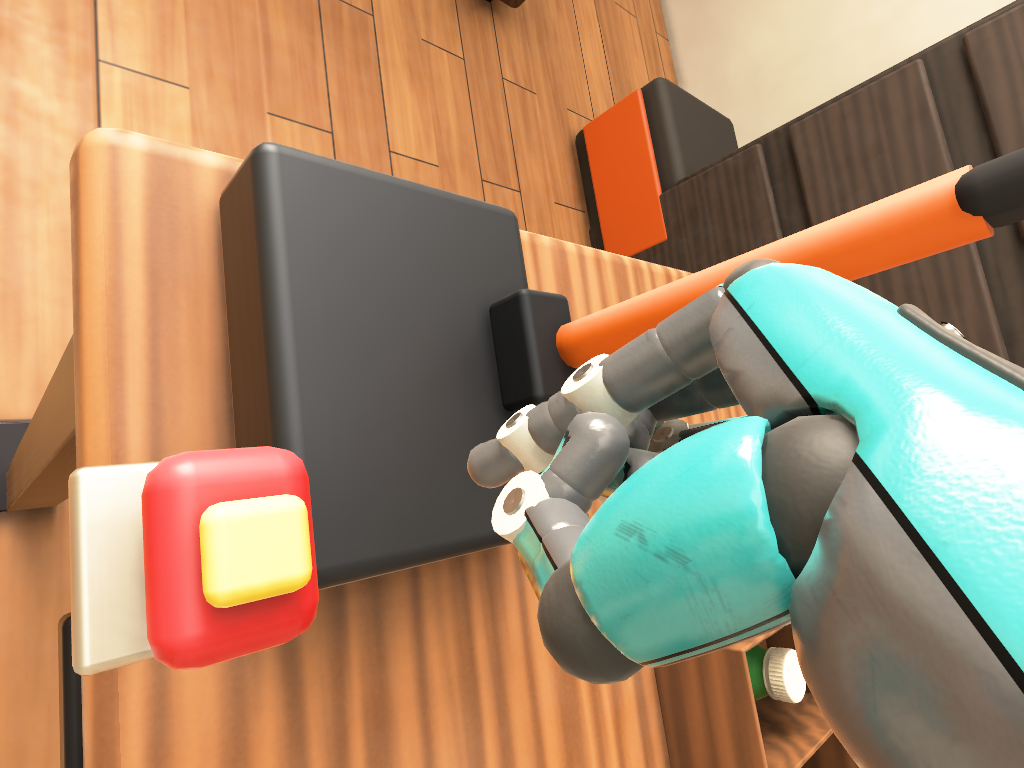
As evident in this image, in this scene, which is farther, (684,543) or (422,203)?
(422,203)

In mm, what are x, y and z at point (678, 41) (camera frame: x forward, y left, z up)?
(2333, -657, 1351)

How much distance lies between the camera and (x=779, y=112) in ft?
6.698

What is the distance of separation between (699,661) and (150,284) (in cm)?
33.3

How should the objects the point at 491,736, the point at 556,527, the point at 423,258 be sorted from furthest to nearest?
the point at 491,736, the point at 423,258, the point at 556,527

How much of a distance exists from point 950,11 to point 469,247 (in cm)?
215.5

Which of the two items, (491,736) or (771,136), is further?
(771,136)

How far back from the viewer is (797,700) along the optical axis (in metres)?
0.362

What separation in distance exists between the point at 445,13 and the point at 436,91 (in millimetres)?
253

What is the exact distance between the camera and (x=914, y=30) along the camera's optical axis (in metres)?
1.752

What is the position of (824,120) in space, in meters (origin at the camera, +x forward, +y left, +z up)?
(1.213, -0.641, 0.540)

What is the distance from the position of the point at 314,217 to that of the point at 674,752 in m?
0.352

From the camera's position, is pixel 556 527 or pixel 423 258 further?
pixel 423 258

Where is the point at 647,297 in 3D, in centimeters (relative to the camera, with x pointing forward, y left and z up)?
(22.0, -5.0, 3.2)

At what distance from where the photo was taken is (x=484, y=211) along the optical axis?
27.6 centimetres

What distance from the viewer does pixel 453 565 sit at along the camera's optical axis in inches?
11.09

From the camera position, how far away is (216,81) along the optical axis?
1045mm

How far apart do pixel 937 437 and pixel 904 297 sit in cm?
128.3

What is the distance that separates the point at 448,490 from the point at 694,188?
138.5 centimetres

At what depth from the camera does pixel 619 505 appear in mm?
64

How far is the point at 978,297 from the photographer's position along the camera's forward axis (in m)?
1.027

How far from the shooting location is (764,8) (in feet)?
6.831

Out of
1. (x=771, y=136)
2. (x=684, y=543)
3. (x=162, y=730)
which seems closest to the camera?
(x=684, y=543)
